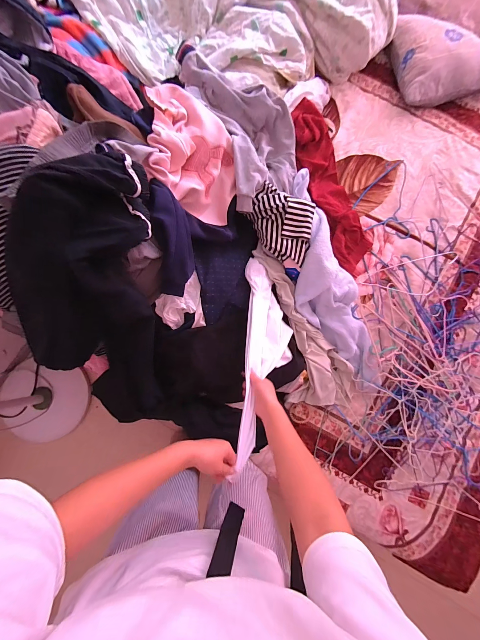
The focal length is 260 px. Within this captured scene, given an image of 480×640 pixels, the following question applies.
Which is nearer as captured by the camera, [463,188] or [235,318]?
[235,318]

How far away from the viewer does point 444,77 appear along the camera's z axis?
1.080 metres

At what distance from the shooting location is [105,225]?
0.481m

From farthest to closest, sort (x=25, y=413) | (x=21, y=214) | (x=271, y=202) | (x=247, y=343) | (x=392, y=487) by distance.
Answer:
(x=25, y=413), (x=392, y=487), (x=271, y=202), (x=247, y=343), (x=21, y=214)

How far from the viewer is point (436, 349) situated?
883 millimetres

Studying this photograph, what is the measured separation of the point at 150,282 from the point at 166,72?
2.757ft

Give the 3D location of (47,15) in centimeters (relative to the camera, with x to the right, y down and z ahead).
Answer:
(-61.4, -97.0, 83.1)

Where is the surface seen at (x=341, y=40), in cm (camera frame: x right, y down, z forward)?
(38.1, -104.5, 97.6)

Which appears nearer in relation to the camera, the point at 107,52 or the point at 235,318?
the point at 235,318

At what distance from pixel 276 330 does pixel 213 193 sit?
45.0 cm

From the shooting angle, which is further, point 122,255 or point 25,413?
point 25,413

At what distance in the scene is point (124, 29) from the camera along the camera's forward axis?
3.044 ft

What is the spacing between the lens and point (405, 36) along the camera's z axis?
102.0 centimetres

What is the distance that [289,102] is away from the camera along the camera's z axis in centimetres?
90.3

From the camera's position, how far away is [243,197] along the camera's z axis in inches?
29.77

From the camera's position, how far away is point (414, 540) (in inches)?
32.94

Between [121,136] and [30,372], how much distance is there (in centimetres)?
128.8

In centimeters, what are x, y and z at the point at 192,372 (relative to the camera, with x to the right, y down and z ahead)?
(-14.5, 16.2, 80.5)

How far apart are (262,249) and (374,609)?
30.67 inches

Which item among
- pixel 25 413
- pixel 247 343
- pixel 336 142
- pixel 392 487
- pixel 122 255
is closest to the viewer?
pixel 122 255

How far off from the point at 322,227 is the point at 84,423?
1.458 m

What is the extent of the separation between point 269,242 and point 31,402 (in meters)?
1.372

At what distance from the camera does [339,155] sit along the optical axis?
1.029m
